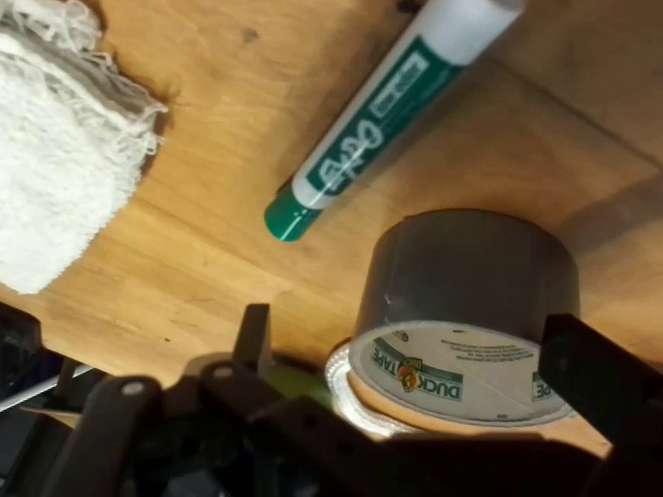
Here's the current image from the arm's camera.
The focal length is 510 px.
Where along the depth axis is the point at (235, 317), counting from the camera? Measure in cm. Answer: 31.3
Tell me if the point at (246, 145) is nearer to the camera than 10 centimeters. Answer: no
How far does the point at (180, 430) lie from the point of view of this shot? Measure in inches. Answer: 4.3
